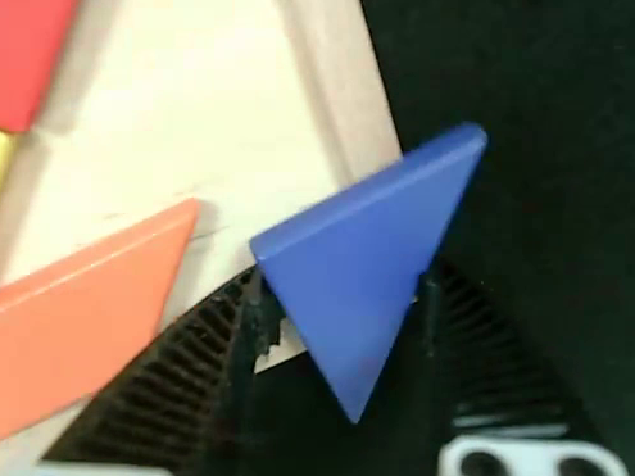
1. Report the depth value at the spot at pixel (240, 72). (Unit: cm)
10.7
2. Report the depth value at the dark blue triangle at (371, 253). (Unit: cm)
11.8
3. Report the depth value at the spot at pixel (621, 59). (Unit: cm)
12.4
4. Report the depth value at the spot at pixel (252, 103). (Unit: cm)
10.9
